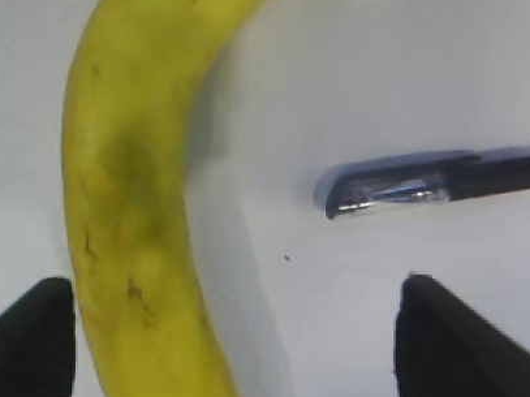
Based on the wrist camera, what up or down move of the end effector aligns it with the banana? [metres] 0.051 m up
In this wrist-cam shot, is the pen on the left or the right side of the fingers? Right
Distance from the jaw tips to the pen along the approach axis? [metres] 0.077 m
